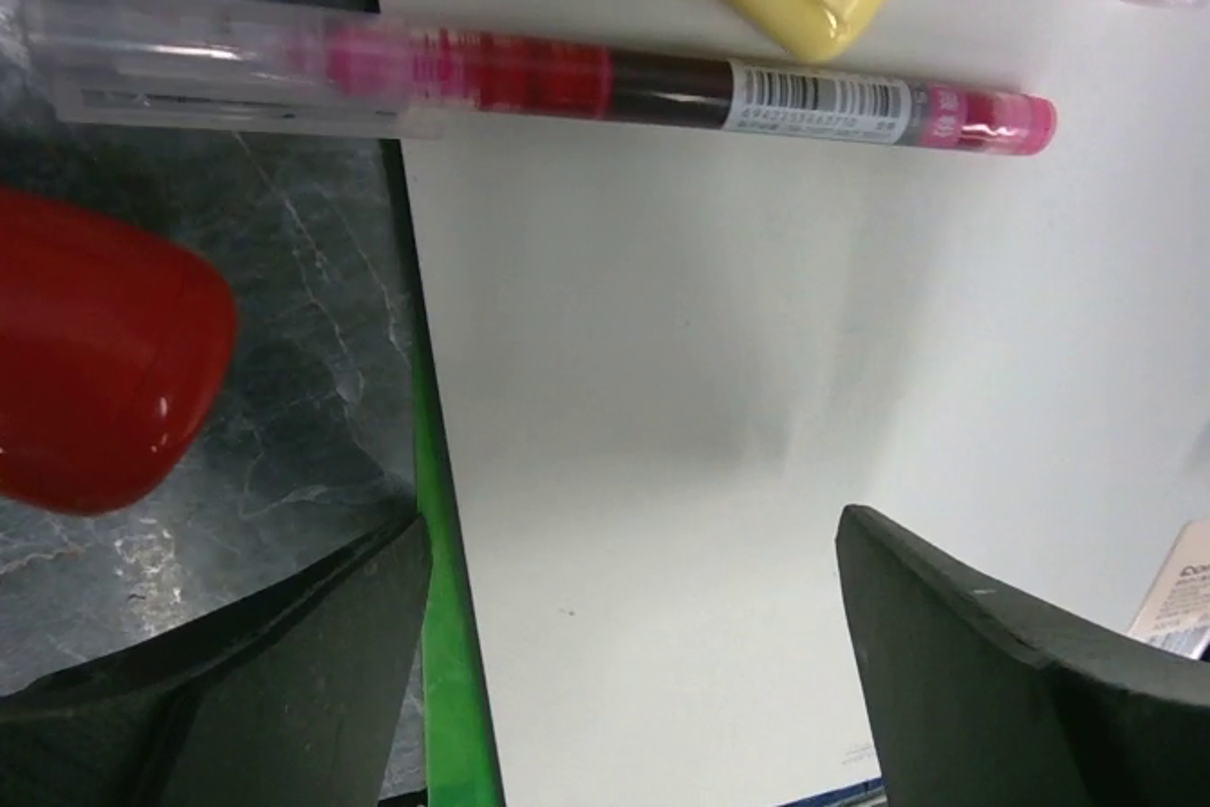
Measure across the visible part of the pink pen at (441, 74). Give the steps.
Physical size ≈ 14.0 cm
Edges: (34, 52), (1053, 109)
Size in the image = √((1053 − 34)² + (109 − 52)²) = 1021 px
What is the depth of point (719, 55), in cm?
11.0
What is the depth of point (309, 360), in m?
0.123
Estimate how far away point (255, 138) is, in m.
0.103
